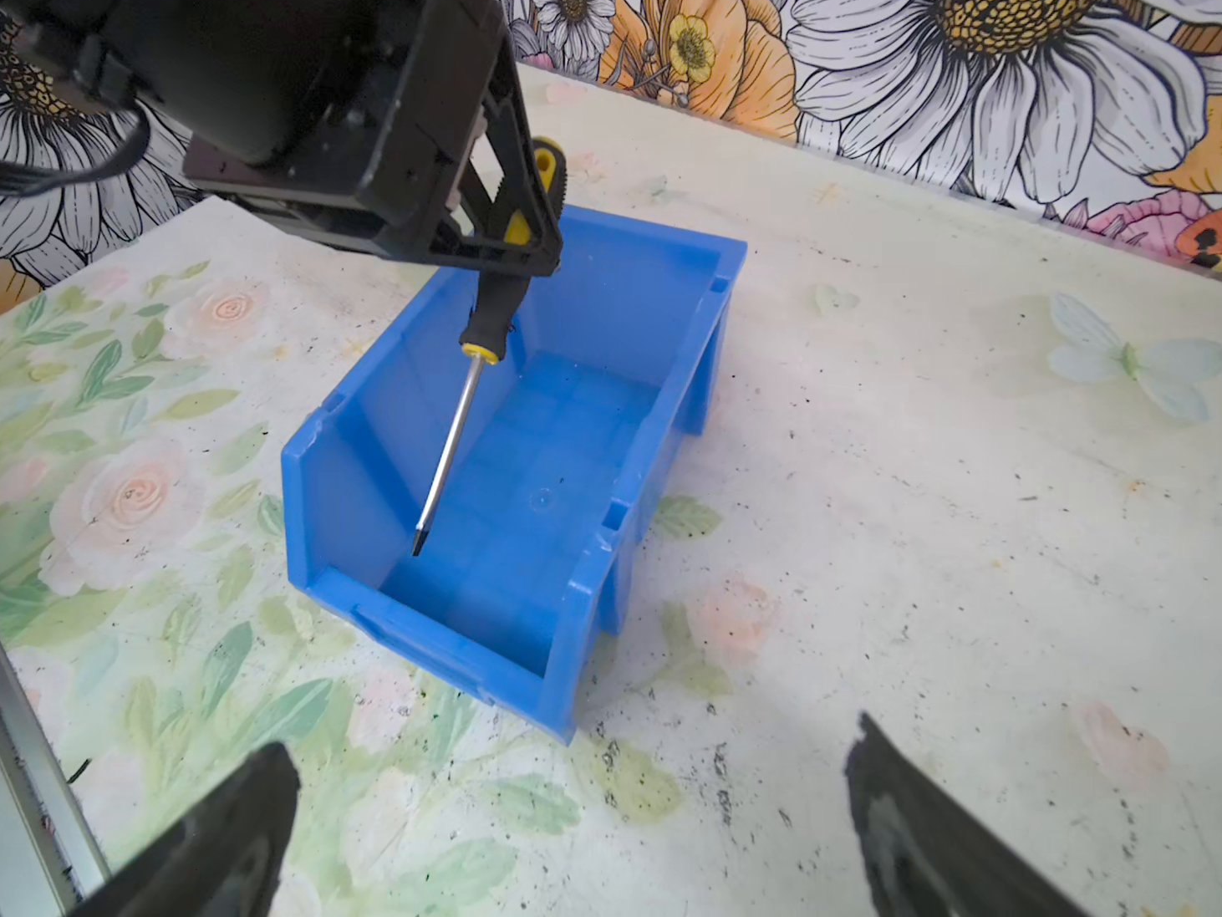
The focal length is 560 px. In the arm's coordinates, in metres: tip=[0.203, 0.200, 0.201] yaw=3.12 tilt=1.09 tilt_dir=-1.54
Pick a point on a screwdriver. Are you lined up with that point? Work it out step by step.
Screwdriver: pixel (501, 291)
Where the gripper would land if it went straight down: (607, 839)
Offset right in the picture ≈ -0.026 m
Offset up in the picture ≈ 0.150 m
Picture right, in the arm's axes = (cos(yaw), sin(yaw)) = (cos(3.12), sin(3.12)) = (-1.000, 0.022)
Picture up, in the arm's axes = (-sin(yaw), cos(yaw)) = (-0.022, -1.000)
Move = offset right * picture right + offset up * picture up = -0.026 * (-1.000, 0.022) + 0.150 * (-0.022, -1.000) = (0.023, -0.151) m
Target = tip + move = (0.203, 0.200) + (0.023, -0.151) = (0.226, 0.049) m
Length of the move = sqrt(0.023^2 + (-0.151)^2) = 0.153 m
Lined up (within 0.02 m)? 0.153 >= 0.02, so no
